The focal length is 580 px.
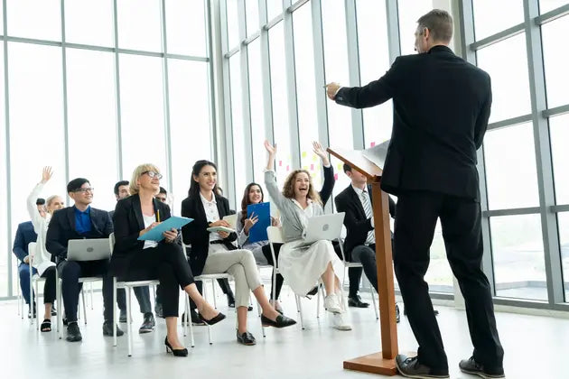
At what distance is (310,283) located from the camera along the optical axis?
4.38 m

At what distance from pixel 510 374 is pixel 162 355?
1939mm

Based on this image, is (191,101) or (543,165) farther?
(191,101)

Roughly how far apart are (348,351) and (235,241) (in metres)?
1.67

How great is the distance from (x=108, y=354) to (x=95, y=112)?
5.78m

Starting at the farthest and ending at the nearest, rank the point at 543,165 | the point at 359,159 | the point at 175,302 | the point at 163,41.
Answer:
the point at 163,41, the point at 543,165, the point at 175,302, the point at 359,159

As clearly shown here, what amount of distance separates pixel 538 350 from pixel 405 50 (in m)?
3.72

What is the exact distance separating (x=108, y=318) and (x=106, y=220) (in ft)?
2.64

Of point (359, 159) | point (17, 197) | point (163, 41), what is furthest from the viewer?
point (163, 41)

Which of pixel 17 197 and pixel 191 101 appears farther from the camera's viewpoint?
pixel 191 101

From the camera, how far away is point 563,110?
14.6ft

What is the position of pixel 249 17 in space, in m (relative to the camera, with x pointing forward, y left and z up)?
(9.20, 0.55, 2.74)

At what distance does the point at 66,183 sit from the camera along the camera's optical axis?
26.6ft

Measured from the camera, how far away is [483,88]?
2477 millimetres

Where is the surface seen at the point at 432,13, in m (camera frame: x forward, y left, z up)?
(2.49, -0.64, 0.76)

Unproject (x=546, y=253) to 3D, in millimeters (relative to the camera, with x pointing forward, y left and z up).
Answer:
(4547, -2069, -502)

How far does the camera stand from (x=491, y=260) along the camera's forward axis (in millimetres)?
5168

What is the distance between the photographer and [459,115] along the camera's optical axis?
7.91 ft

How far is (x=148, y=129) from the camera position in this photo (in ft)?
29.6

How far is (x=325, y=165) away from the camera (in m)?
5.01

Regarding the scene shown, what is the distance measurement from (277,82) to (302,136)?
3.66 feet

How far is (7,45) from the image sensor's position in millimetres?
8102

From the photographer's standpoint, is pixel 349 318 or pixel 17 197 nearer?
pixel 349 318
